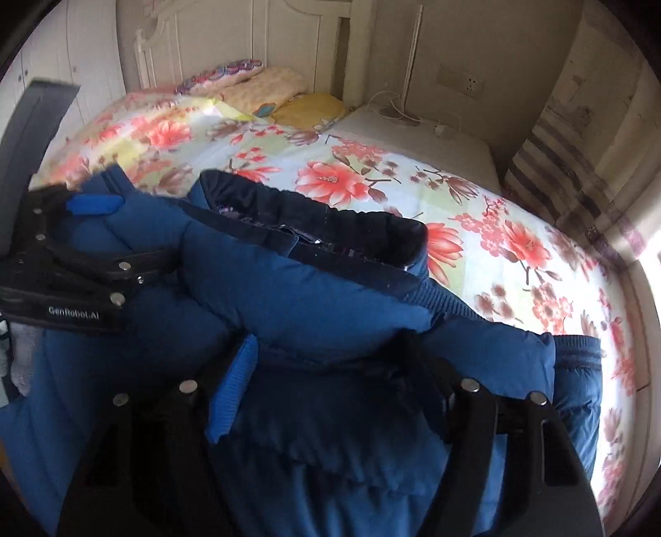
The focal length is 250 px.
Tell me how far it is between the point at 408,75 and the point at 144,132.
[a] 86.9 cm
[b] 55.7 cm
a
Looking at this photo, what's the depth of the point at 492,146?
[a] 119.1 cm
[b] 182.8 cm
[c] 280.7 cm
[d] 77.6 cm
d
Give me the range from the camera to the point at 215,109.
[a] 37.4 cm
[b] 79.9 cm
a
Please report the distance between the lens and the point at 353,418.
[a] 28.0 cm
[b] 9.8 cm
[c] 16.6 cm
b
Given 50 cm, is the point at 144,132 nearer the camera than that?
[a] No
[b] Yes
b
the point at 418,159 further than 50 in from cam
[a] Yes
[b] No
b
